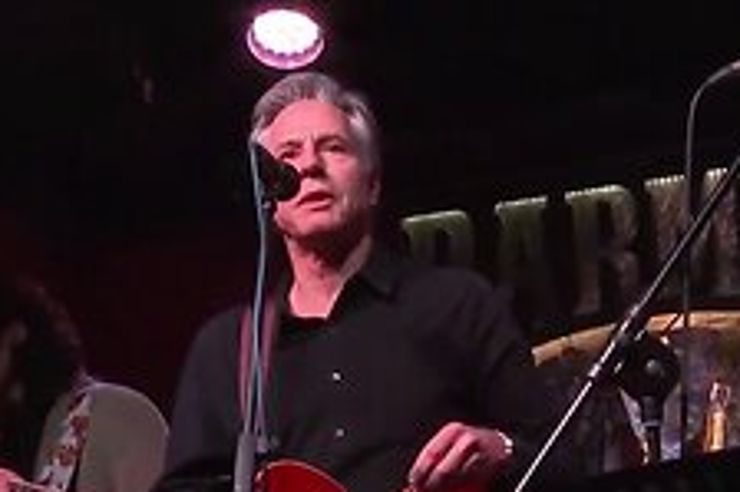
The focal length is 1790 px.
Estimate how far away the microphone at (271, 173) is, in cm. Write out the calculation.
Opposite edges: (249, 149), (299, 184)
Physical size across the line of sight ≈ 9.2 cm
Size in pixels = √((299 - 249)² + (184 - 149)²) = 61 px
Distance = focal length × physical size / size in pixels = 1790 × 9.2 / 61 = 270.0 cm
